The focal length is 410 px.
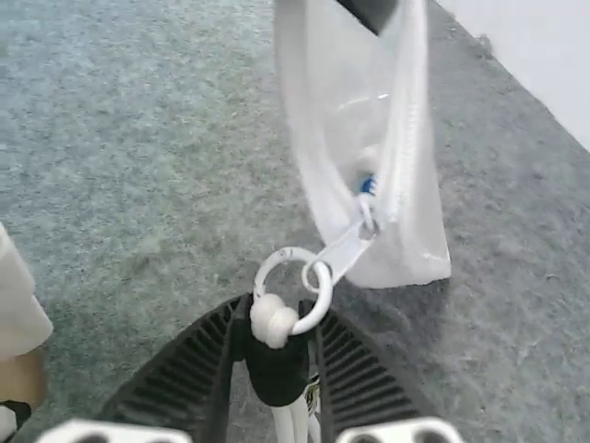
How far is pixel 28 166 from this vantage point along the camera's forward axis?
0.268 meters

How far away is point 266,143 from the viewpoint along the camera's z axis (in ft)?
1.087

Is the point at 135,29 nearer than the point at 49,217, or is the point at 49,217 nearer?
the point at 49,217

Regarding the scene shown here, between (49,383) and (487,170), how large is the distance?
36.4 cm

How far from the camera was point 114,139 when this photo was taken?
298mm

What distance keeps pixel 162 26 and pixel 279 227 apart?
0.242m

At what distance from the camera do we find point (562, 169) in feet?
1.349

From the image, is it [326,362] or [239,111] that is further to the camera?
[239,111]

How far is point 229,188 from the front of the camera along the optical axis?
29.6 centimetres

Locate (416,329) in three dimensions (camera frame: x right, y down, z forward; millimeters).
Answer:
(69, 66, 257)

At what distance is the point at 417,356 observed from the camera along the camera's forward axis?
0.246m

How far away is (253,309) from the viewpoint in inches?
4.67

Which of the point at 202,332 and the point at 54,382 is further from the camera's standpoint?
the point at 54,382

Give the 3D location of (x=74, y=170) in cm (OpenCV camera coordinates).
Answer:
(-15.2, -3.4, 27.5)

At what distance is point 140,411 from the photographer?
0.078 m

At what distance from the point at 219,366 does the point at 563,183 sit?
410 millimetres

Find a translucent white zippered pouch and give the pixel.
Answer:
(336, 121)

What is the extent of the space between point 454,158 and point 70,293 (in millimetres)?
321
